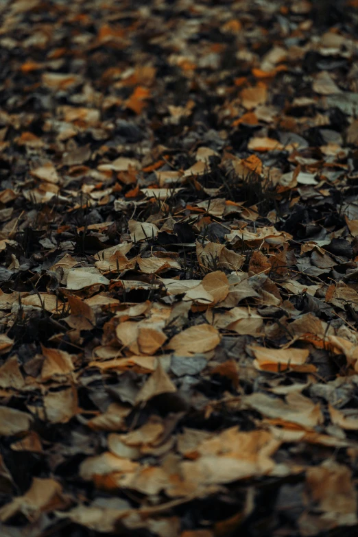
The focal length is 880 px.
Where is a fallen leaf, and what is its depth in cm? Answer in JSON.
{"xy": [195, 340], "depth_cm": 88.3}
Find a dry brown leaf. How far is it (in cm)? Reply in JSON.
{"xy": [287, 409], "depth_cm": 80.4}
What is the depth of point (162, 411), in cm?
81.1
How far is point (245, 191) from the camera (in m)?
1.169
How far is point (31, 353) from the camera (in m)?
0.895
